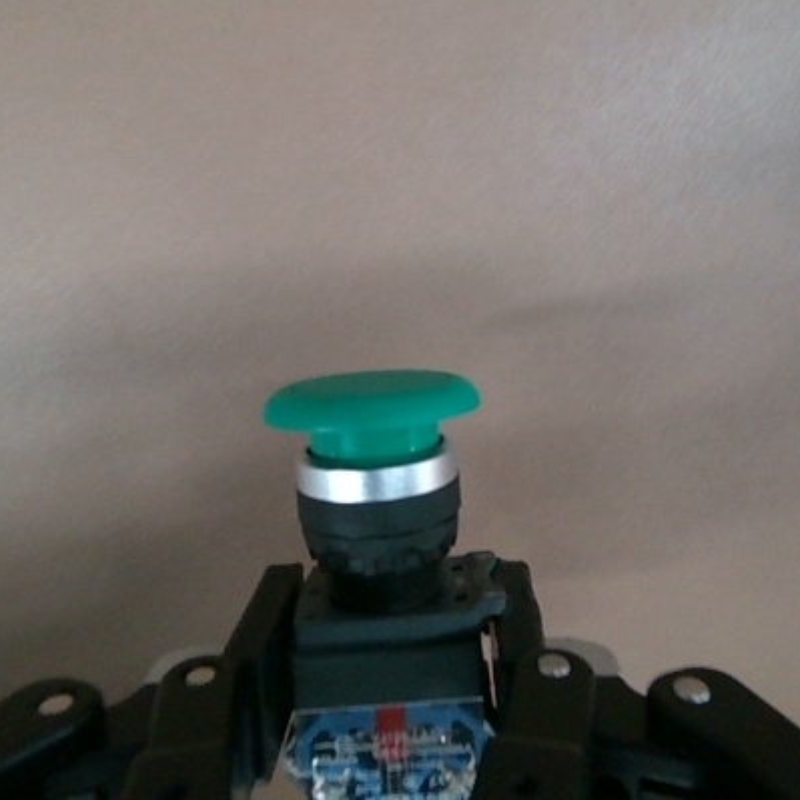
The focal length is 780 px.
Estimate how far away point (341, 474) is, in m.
0.129
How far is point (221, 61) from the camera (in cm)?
20.5
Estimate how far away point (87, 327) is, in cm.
21.3
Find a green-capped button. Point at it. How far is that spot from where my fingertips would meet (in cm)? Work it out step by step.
Where the fingertips would meet: at (394, 604), depth ≈ 16.4 cm
Green-capped button: at (367, 420), depth ≈ 12.9 cm
Ahead = object depth − fingertip depth = 12.9 − 16.4 = -3.5 cm
Right of the fingertips ≈ -0.2 cm
Down from the fingertips ≈ -4.3 cm
Total distance = √(ahead² + right² + down²) = √((-3.5)² + (-0.2)² + (-4.3)²) = 5.5 cm
